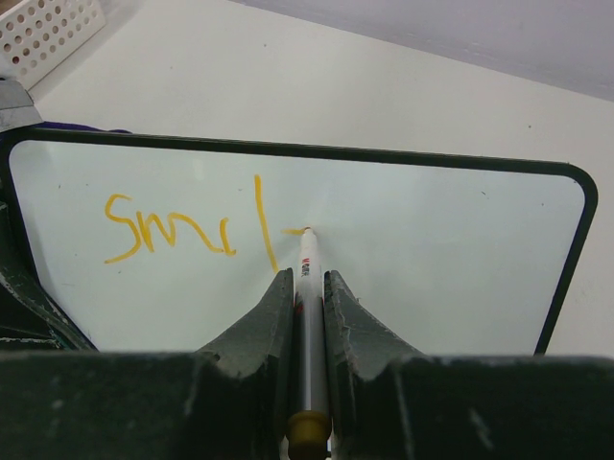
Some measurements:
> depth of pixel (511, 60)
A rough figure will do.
Approx. 20 inches.
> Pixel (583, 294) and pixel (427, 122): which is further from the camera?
Pixel (427, 122).
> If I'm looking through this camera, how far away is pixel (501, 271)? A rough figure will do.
Approx. 8 inches.
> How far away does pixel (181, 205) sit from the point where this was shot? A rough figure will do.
Approx. 9 inches.
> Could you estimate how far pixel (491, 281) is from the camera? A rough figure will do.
Approx. 9 inches.
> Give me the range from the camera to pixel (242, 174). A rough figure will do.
Approx. 8 inches.
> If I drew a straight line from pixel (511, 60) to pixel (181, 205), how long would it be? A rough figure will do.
Approx. 19 inches.
